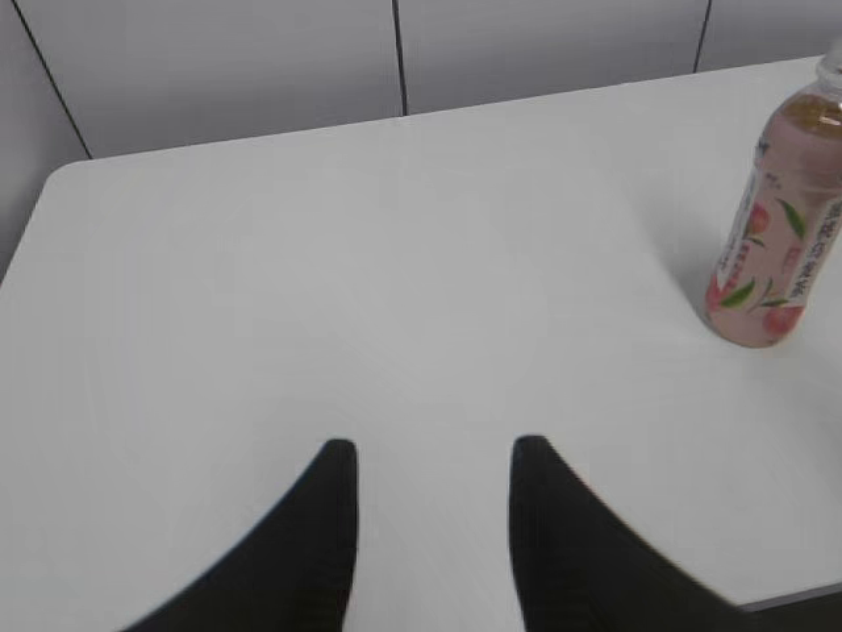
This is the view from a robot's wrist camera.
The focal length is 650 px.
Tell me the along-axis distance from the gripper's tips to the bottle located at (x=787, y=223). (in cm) Around 28.6 cm
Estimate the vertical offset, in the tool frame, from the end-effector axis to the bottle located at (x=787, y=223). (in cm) Down by 2.6 cm
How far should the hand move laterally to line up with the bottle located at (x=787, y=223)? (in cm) Right by 21.7 cm
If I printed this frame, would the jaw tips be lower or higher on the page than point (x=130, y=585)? Higher
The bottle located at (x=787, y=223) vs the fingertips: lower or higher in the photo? Higher
